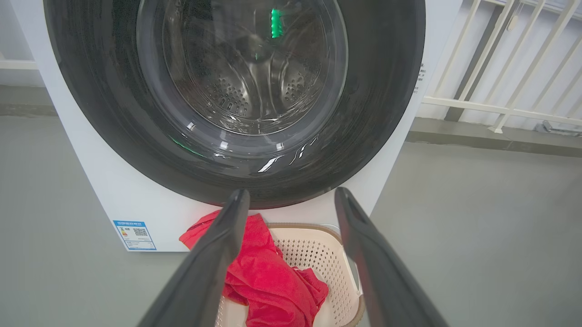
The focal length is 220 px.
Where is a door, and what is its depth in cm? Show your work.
Location: (373, 105)
Edges: (77, 104), (407, 104)
Size in pixels = 407 - 77 = 330 px
Real size ≈ 46.8 cm
Distance from the camera = focal length × real size / size in pixels = 220 × 46.8 / 330 = 31.2 cm
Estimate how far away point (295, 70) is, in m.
0.359
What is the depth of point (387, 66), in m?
0.297
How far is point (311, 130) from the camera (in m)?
0.396
